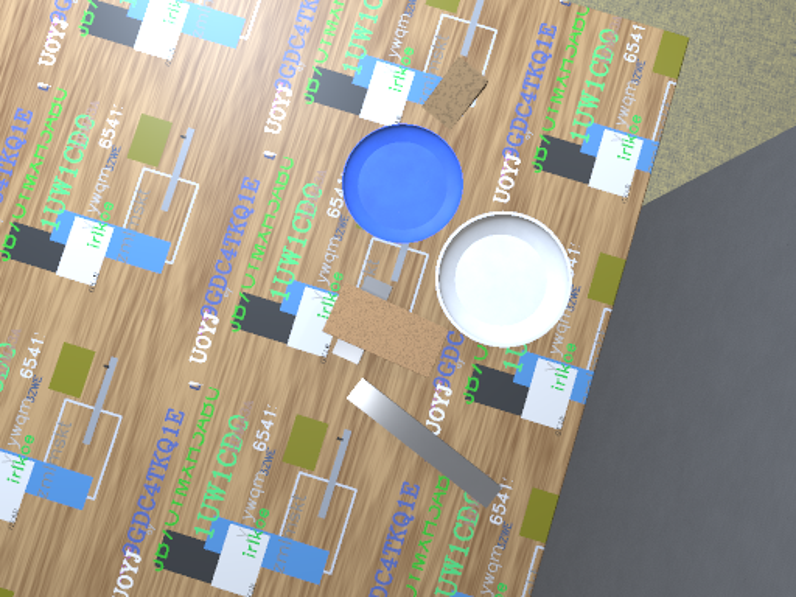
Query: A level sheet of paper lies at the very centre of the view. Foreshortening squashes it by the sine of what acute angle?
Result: around 87°
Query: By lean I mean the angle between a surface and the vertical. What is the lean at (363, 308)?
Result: around 78°
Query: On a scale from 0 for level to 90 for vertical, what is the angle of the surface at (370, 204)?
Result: around 2°
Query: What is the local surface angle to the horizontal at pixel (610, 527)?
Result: around 90°
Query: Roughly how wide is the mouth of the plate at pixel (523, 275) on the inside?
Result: around 160 mm
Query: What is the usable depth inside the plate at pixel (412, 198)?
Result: around 12 mm
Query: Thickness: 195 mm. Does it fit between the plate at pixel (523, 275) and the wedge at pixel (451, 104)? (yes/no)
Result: no
